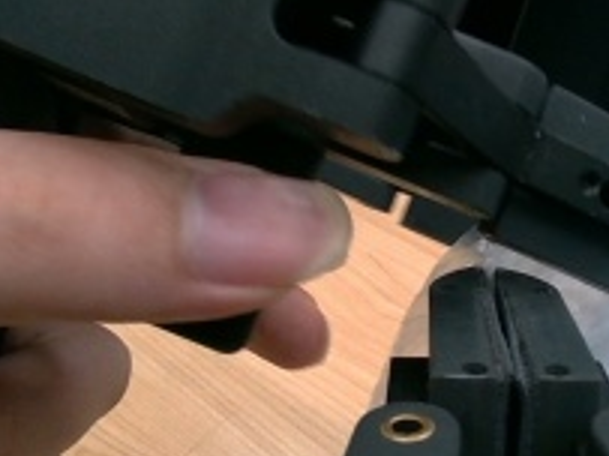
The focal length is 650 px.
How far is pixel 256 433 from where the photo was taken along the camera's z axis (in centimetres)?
28.9

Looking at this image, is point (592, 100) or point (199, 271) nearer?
point (199, 271)

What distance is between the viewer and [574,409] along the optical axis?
0.287 feet

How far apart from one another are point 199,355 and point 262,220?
0.268 meters

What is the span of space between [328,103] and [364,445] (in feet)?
0.146

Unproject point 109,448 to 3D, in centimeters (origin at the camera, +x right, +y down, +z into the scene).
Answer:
(-7.8, 9.0, 27.9)

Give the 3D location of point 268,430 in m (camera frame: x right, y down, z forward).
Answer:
(-0.015, 0.090, 0.292)

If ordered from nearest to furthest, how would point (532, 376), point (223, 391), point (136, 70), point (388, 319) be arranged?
point (136, 70), point (532, 376), point (223, 391), point (388, 319)

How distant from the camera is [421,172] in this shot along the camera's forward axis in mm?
83

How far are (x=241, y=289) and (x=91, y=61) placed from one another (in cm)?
2.8

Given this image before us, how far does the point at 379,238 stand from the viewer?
46.3cm

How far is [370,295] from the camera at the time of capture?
0.398m

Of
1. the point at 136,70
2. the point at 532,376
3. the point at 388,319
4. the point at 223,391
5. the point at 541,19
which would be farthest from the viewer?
the point at 541,19

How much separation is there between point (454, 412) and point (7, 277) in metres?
0.059

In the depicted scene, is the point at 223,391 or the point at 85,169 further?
the point at 223,391

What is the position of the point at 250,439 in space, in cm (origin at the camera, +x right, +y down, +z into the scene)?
(-2.3, 9.2, 28.7)

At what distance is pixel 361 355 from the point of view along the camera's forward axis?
345 mm

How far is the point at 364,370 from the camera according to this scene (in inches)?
13.14

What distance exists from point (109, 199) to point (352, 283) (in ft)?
1.111

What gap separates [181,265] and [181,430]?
233 mm

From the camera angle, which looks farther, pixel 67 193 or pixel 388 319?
pixel 388 319

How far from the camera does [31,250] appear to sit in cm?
7.2

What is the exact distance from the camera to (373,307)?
1.269 feet
